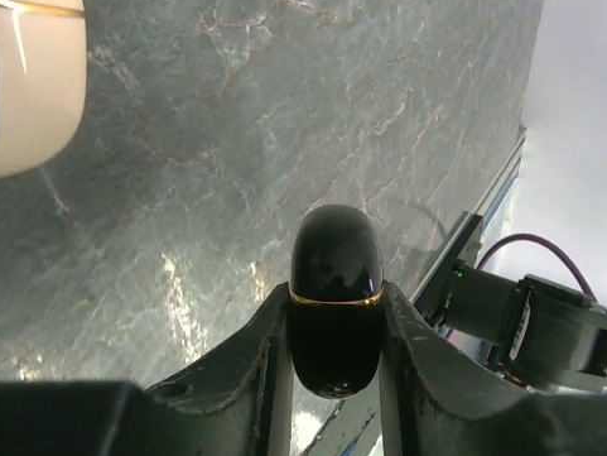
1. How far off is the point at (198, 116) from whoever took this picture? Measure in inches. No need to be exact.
Around 6in.
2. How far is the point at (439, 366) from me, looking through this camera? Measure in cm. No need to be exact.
Depth: 8cm.
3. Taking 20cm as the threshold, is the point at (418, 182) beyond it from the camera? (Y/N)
Y.
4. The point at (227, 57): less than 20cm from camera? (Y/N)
Y.
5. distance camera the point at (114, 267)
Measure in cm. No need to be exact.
Around 14cm.
